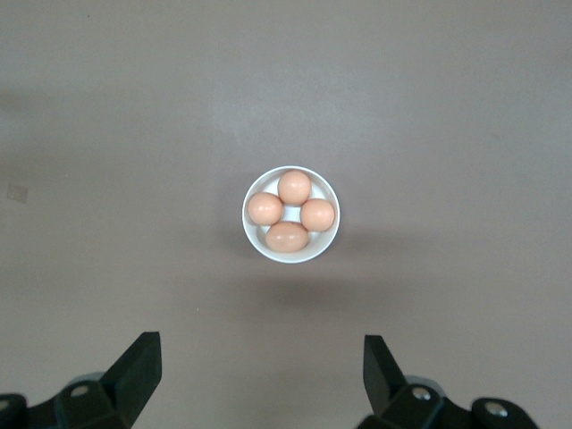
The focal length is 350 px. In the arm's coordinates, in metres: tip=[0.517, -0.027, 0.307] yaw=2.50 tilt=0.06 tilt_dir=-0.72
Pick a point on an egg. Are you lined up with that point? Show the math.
Egg: pixel (287, 237)
Where the gripper would land: (290, 239)
Error right in the image ≈ -0.004 m
Error up in the image ≈ 0.003 m
Image right, in the arm's axes = (cos(yaw), sin(yaw)) = (cos(2.50), sin(2.50)) = (-0.801, 0.598)
Image up, in the arm's axes = (-sin(yaw), cos(yaw)) = (-0.598, -0.801)
Move = error right × image right + error up × image up = -0.004 × (-0.801, 0.598) + 0.003 × (-0.598, -0.801) = (0.001, -0.005) m
Goal = tip + move = (0.517, -0.027) + (0.001, -0.005) = (0.518, -0.032) m
Distance to move = √(0.001² + (-0.005)²) = 0.005 m
Lined up (within 0.02 m)? 0.005 < 0.02, so yes
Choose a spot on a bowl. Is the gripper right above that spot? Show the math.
Bowl: pixel (266, 183)
Where the gripper would land: (290, 239)
Error right in the image ≈ -0.030 m
Error up in the image ≈ 0.070 m
Image right, in the arm's axes = (cos(yaw), sin(yaw)) = (cos(2.50), sin(2.50)) = (-0.801, 0.598)
Image up, in the arm's axes = (-sin(yaw), cos(yaw)) = (-0.598, -0.801)
Move = error right × image right + error up × image up = -0.030 × (-0.801, 0.598) + 0.070 × (-0.598, -0.801) = (-0.018, -0.074) m
Goal = tip + move = (0.517, -0.027) + (-0.018, -0.074) = (0.499, -0.101) m
Distance to move = √((-0.018)² + (-0.074)²) = 0.076 m
Lined up (within 0.02 m)? 0.076 ≥ 0.02, so no
